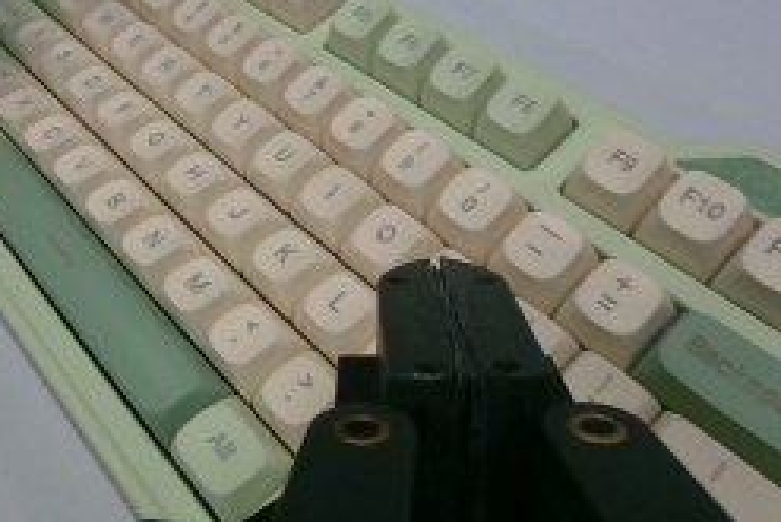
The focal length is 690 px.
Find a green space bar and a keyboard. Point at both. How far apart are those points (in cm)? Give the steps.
Green space bar: at (159, 371), depth ≈ 14.6 cm
Keyboard: at (191, 128), depth ≈ 19.1 cm
Gap across the image ≈ 6.1 cm
Depth gap = 19.1 - 14.6 = 4.5 cm
Straight-line distance = √(gap across the image² + depth gap²) = √(6.1² + 4.5²) = 7.6 cm
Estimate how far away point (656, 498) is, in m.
0.058
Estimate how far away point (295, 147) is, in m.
0.174
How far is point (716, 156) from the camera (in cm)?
15.6
